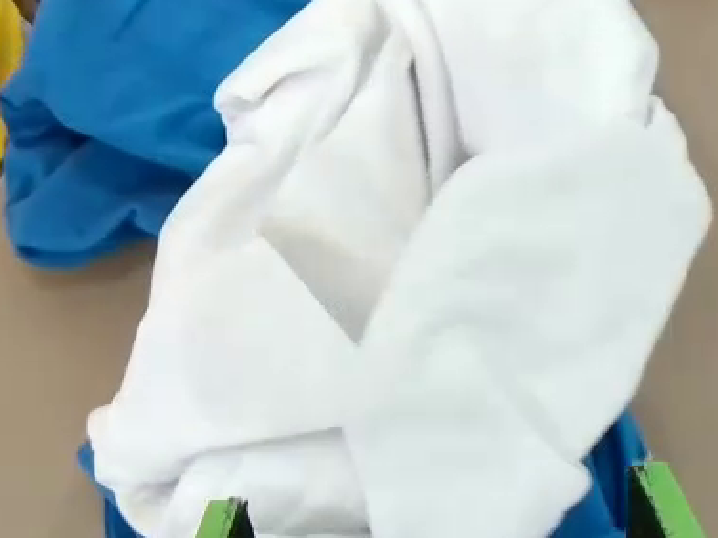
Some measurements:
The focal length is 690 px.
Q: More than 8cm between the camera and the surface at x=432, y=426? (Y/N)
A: Y.
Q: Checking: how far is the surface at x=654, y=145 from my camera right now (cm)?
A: The camera is 20.3cm from the surface at x=654, y=145.
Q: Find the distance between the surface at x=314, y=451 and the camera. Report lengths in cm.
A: That's 19.8cm.
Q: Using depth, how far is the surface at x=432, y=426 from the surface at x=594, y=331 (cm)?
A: roughly 5.6cm
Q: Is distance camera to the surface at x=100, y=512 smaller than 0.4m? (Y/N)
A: Y.
